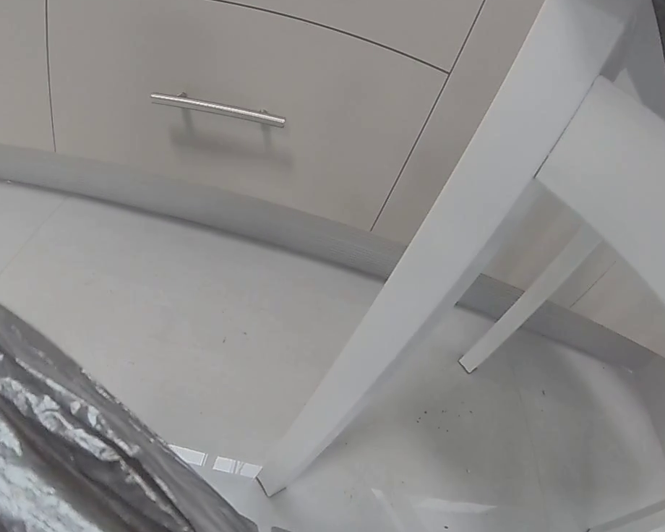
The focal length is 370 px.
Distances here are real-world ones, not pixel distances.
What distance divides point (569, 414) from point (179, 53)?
0.80 m

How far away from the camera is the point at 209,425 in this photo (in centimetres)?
35.2

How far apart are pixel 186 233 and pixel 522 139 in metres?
0.53

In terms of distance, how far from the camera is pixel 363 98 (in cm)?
41.4

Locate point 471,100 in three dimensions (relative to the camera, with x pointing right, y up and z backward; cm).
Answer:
(15.8, 18.6, -41.0)

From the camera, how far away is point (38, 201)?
19.68 inches

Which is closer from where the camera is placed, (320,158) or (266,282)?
(320,158)

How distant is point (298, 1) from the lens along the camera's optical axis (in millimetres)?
346

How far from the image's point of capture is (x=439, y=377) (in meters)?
0.53

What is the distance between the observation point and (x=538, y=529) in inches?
15.85

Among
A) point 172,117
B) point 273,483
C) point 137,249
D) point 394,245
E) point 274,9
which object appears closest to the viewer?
point 273,483

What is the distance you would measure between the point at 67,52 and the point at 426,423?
0.64m

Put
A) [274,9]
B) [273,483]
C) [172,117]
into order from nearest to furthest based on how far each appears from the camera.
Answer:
[273,483], [274,9], [172,117]

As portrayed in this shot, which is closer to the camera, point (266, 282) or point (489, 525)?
point (489, 525)

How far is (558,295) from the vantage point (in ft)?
1.91

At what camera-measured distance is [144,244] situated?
0.51 m

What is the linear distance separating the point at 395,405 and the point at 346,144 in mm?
327

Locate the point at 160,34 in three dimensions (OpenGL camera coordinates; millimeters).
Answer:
(-174, 261, -355)

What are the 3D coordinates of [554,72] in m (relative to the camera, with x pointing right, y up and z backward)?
(0.069, 0.060, -0.106)

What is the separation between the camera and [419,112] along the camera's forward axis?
1.383 ft

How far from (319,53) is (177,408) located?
1.332 ft

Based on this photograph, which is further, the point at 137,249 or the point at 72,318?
the point at 137,249

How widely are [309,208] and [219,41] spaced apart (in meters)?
0.23
